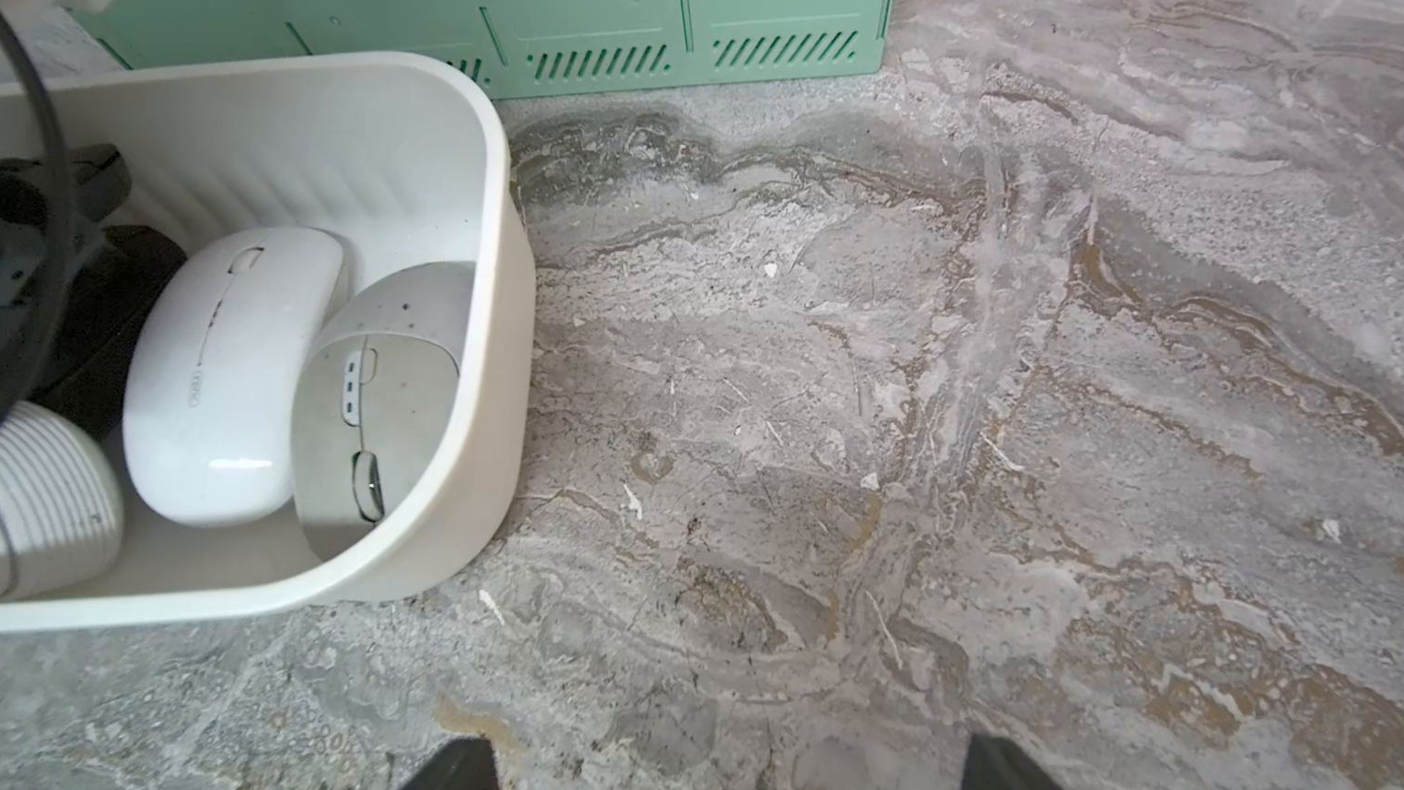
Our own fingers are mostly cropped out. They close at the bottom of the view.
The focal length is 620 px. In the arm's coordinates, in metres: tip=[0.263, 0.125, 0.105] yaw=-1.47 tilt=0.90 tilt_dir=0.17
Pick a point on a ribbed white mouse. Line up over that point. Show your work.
Ribbed white mouse: at (29, 495)
Where the gripper would land: (778, 749)
Error right in the image ≈ -0.219 m
Error up in the image ≈ 0.060 m
Image right, in the arm's axes = (cos(yaw), sin(yaw)) = (cos(-1.47), sin(-1.47)) = (0.101, -0.995)
Image up, in the arm's axes = (-sin(yaw), cos(yaw)) = (0.995, 0.101)
Move = error right · image right + error up · image up = -0.219 · (0.101, -0.995) + 0.060 · (0.995, 0.101) = (0.038, 0.224) m
Target = tip + move = (0.263, 0.125) + (0.038, 0.224) = (0.301, 0.349) m
Length of the move = √(0.038² + 0.224²) = 0.227 m
Already lined up (within 0.02 m)? 0.227 ≥ 0.02, so no
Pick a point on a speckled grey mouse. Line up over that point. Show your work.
Speckled grey mouse: at (383, 407)
Where the gripper would land: (778, 749)
Error right in the image ≈ -0.116 m
Error up in the image ≈ 0.085 m
Image right, in the arm's axes = (cos(yaw), sin(yaw)) = (cos(-1.47), sin(-1.47)) = (0.101, -0.995)
Image up, in the arm's axes = (-sin(yaw), cos(yaw)) = (0.995, 0.101)
Move = error right · image right + error up · image up = -0.116 · (0.101, -0.995) + 0.085 · (0.995, 0.101) = (0.073, 0.124) m
Target = tip + move = (0.263, 0.125) + (0.073, 0.124) = (0.336, 0.249) m
Length of the move = √(0.073² + 0.124²) = 0.144 m
Already lined up (within 0.02 m)? 0.144 ≥ 0.02, so no
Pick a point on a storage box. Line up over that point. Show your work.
Storage box: at (498, 255)
Where the gripper would land: (778, 749)
Error right in the image ≈ -0.076 m
Error up in the image ≈ 0.117 m
Image right, in the arm's axes = (cos(yaw), sin(yaw)) = (cos(-1.47), sin(-1.47)) = (0.101, -0.995)
Image up, in the arm's axes = (-sin(yaw), cos(yaw)) = (0.995, 0.101)
Move = error right · image right + error up · image up = -0.076 · (0.101, -0.995) + 0.117 · (0.995, 0.101) = (0.109, 0.087) m
Target = tip + move = (0.263, 0.125) + (0.109, 0.087) = (0.372, 0.212) m
Length of the move = √(0.109² + 0.087²) = 0.139 m
Already lined up (within 0.02 m)? 0.139 ≥ 0.02, so no
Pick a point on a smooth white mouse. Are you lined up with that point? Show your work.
Smooth white mouse: at (233, 371)
Where the gripper would land: (778, 749)
Error right in the image ≈ -0.177 m
Error up in the image ≈ 0.102 m
Image right, in the arm's axes = (cos(yaw), sin(yaw)) = (cos(-1.47), sin(-1.47)) = (0.101, -0.995)
Image up, in the arm's axes = (-sin(yaw), cos(yaw)) = (0.995, 0.101)
Move = error right · image right + error up · image up = -0.177 · (0.101, -0.995) + 0.102 · (0.995, 0.101) = (0.084, 0.186) m
Target = tip + move = (0.263, 0.125) + (0.084, 0.186) = (0.347, 0.311) m
Length of the move = √(0.084² + 0.186²) = 0.204 m
Lined up (within 0.02 m)? 0.204 ≥ 0.02, so no
